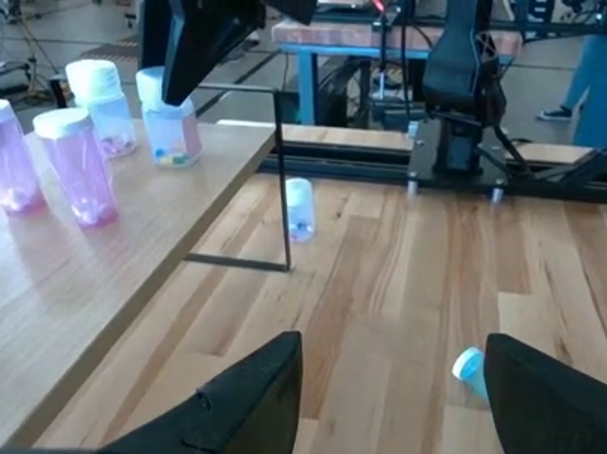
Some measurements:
[request] Please estimate the real-world length of the pink bottle at (62, 126), taking its longest visible dimension. In centimetres, please.
[reply] 6.4
[request] how wide would u say the pink bottle at (62, 126) is
In centimetres, please.
[reply] 2.5
